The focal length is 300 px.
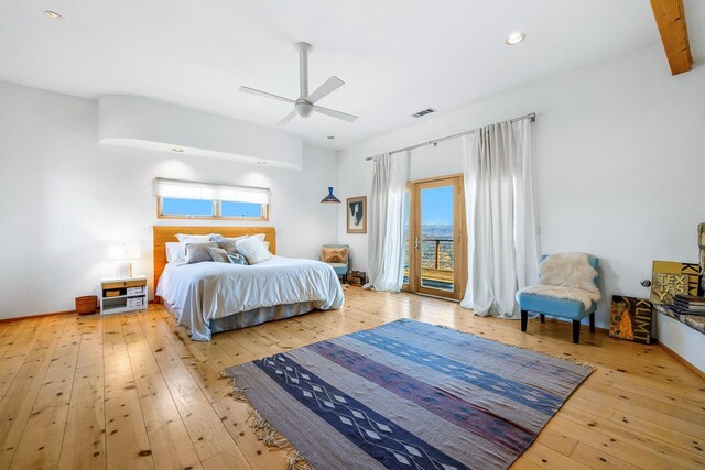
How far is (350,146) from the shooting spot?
6762mm

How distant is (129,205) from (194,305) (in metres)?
2.56

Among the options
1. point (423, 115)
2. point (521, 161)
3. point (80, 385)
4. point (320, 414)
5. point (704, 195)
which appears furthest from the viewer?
point (423, 115)

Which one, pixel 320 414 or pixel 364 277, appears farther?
pixel 364 277

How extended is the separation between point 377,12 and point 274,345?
328 cm

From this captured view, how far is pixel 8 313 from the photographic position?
151 inches

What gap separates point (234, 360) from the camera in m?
2.70

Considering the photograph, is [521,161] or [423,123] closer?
[521,161]

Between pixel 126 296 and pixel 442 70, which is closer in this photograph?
pixel 442 70

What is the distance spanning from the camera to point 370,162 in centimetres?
625

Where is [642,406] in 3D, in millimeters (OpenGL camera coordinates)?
(1933, -1144, -1974)

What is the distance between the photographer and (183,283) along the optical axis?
3.57 meters

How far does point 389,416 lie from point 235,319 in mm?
2385

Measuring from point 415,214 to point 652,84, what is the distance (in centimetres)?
330

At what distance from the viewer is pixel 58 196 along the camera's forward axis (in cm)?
412

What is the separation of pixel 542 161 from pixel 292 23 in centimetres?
335

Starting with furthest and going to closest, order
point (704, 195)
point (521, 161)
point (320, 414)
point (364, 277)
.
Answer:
point (364, 277), point (521, 161), point (704, 195), point (320, 414)

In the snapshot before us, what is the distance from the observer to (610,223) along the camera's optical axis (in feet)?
10.9

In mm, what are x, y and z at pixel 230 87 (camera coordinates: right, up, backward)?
(-1624, 1970, -3955)

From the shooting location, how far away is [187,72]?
3.55m

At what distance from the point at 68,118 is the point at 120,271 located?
7.47ft

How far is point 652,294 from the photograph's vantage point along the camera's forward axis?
300cm

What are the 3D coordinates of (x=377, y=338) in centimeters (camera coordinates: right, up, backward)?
(27, -113, -323)
